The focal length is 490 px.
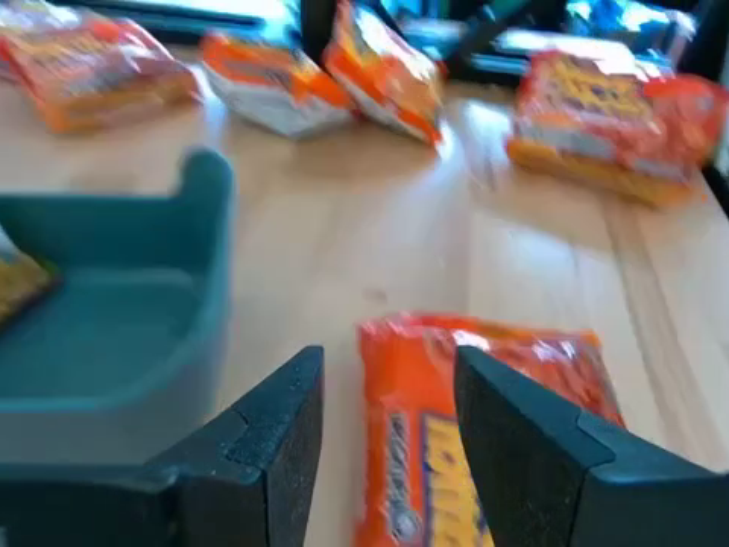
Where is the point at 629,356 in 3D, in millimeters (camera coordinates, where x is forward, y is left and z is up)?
(273, -144, -45)

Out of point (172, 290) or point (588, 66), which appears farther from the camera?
point (588, 66)

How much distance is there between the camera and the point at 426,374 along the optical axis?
0.700 feet

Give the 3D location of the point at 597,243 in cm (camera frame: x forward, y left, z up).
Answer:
(34.1, -15.8, 2.0)

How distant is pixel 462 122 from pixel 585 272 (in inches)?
7.82

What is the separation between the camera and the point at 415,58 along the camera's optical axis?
1.398 feet

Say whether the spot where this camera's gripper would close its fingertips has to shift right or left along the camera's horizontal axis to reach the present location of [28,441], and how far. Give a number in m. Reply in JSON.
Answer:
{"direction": "left", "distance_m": 0.111}

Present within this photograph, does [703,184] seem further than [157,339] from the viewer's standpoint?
Yes

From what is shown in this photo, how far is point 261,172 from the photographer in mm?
372

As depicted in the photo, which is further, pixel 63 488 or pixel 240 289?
pixel 240 289

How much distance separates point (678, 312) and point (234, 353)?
0.260 metres

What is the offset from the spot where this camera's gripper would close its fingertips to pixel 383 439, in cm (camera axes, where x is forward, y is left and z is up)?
(8.5, -0.2, -4.6)

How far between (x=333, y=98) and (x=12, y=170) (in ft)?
0.810

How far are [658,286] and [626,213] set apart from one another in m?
0.075

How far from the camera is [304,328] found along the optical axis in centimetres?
27.0

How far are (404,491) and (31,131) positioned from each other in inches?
16.01

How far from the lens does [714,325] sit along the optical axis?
295mm

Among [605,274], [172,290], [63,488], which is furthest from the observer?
[605,274]

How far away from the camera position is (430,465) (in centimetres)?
18.7

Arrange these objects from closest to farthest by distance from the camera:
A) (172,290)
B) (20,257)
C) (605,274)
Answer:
1. (20,257)
2. (172,290)
3. (605,274)

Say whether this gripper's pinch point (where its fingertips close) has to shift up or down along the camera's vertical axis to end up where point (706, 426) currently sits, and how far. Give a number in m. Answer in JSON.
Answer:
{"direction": "down", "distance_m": 0.055}

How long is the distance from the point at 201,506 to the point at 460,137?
427mm

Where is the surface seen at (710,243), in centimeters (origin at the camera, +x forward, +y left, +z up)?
(35.1, -24.0, 2.1)

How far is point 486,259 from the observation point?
1.054 feet

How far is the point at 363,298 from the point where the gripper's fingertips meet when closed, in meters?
0.179

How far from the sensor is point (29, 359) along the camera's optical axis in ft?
0.780

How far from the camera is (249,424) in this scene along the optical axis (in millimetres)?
68
